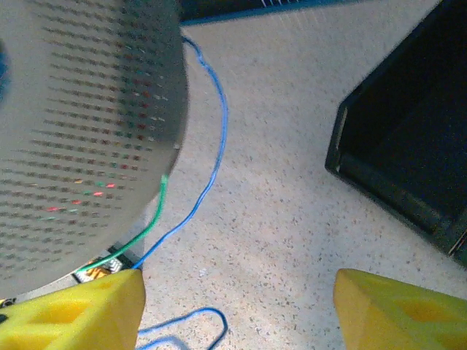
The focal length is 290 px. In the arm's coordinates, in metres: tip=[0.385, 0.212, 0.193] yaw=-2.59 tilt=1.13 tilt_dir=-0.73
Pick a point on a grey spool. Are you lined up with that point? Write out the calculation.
Grey spool: at (93, 107)
Spot straight below the gripper: (357, 332)
Offset right in the picture ≈ -0.044 m
Offset up in the picture ≈ 0.067 m
Picture right, in the arm's axes = (cos(yaw), sin(yaw)) = (cos(-2.59), sin(-2.59)) = (-0.852, -0.524)
Picture up, in the arm's axes = (-sin(yaw), cos(yaw)) = (0.524, -0.852)
Move = offset right × picture right + offset up × picture up = -0.044 × (-0.852, -0.524) + 0.067 × (0.524, -0.852) = (0.073, -0.034) m
Target = tip + move = (0.385, 0.212) + (0.073, -0.034) = (0.458, 0.178) m
Distance to move = √(0.073² + (-0.034)²) = 0.081 m
Lined up (within 0.02 m)? 0.081 ≥ 0.02, so no
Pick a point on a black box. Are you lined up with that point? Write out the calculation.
Black box: at (398, 147)
Spot straight below the gripper: (357, 332)
Offset right in the picture ≈ 0.073 m
Offset up in the picture ≈ 0.150 m
Picture right, in the arm's axes = (cos(yaw), sin(yaw)) = (cos(-2.59), sin(-2.59)) = (-0.852, -0.524)
Picture up, in the arm's axes = (-sin(yaw), cos(yaw)) = (0.524, -0.852)
Move = offset right × picture right + offset up × picture up = 0.073 × (-0.852, -0.524) + 0.150 × (0.524, -0.852) = (0.016, -0.166) m
Target = tip + move = (0.385, 0.212) + (0.016, -0.166) = (0.401, 0.046) m
Distance to move = √(0.016² + (-0.166)²) = 0.167 m
Lined up (within 0.02 m)? 0.167 ≥ 0.02, so no
